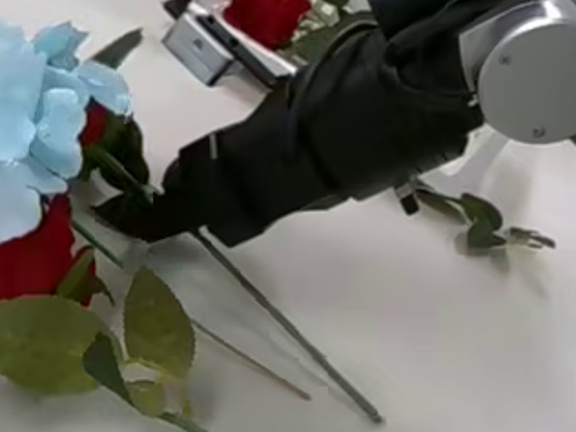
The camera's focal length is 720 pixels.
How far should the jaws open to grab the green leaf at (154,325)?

3.1 cm

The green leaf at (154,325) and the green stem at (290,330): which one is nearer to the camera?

the green leaf

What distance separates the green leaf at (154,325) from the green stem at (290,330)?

14.0 cm

